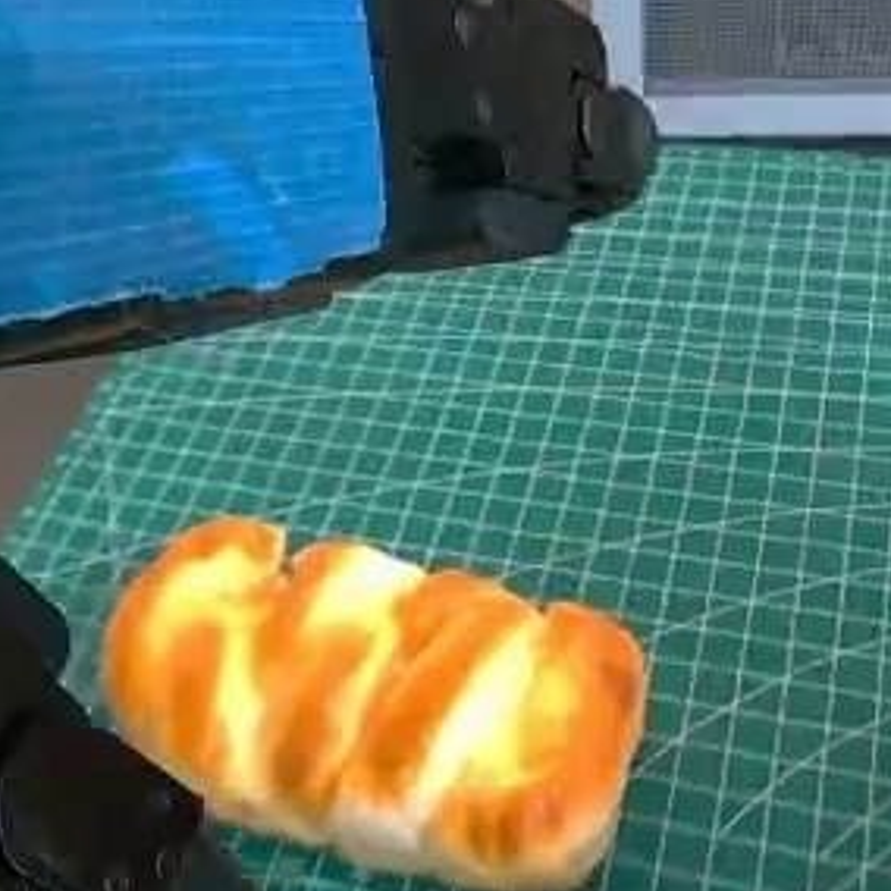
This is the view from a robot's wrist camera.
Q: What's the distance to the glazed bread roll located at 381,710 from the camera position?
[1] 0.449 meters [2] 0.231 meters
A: 2
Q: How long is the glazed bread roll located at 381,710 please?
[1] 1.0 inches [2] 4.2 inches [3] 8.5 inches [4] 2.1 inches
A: 2
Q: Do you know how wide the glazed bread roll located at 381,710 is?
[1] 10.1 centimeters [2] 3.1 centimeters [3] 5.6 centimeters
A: 3
